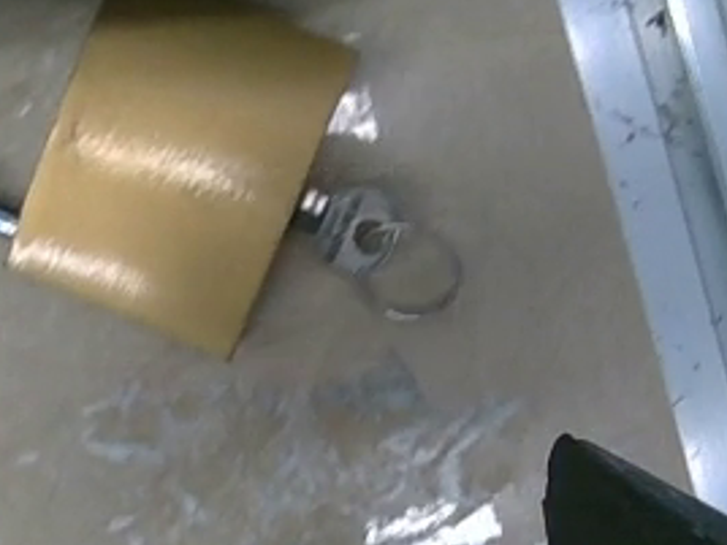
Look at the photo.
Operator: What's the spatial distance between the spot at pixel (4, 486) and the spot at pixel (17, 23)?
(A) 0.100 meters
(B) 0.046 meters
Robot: (A)
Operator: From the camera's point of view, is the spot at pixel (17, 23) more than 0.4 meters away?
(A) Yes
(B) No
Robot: (B)
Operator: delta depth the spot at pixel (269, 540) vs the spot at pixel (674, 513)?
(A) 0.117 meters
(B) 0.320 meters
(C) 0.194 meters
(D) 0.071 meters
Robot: (A)
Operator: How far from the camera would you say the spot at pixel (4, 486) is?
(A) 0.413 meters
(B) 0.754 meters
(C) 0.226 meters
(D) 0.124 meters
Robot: (C)
